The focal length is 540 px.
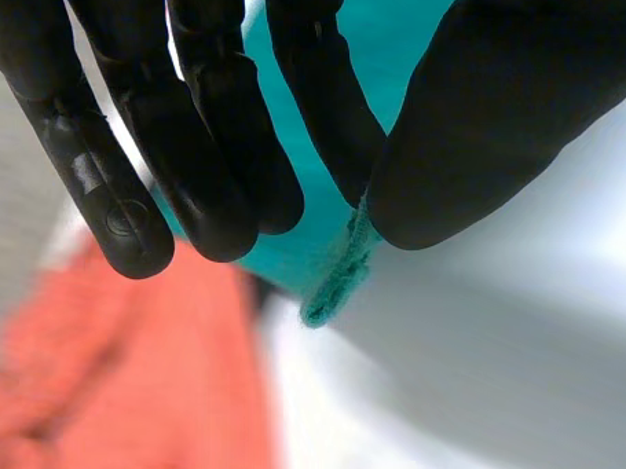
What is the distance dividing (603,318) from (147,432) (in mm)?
264

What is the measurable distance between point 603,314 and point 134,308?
31.0 cm

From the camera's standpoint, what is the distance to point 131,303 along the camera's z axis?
15.67 inches

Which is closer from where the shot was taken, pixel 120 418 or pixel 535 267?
pixel 535 267

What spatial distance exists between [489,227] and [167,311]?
0.24 metres

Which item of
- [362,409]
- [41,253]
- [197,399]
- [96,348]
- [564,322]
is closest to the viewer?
[564,322]

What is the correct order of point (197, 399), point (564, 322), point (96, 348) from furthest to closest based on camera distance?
point (96, 348) > point (197, 399) > point (564, 322)

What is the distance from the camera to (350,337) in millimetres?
278

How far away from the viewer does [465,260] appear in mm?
252

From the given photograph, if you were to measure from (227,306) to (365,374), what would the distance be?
4.47 inches

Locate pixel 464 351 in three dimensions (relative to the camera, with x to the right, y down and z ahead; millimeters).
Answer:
(65, 51, 234)

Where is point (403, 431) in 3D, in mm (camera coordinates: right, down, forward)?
(41, 88, 239)

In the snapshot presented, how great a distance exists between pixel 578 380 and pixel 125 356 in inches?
11.88

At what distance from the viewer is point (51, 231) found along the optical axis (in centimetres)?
68.4

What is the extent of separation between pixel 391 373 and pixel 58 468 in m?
0.23

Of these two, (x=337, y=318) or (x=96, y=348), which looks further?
(x=96, y=348)

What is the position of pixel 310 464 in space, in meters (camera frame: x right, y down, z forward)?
(-0.001, 0.116, 0.265)

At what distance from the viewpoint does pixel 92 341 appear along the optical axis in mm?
392

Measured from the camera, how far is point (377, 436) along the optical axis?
24.7 cm

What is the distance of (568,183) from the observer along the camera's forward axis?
234 millimetres

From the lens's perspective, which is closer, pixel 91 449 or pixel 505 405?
pixel 505 405

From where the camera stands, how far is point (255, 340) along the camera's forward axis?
12.50 inches

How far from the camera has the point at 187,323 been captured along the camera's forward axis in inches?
14.72
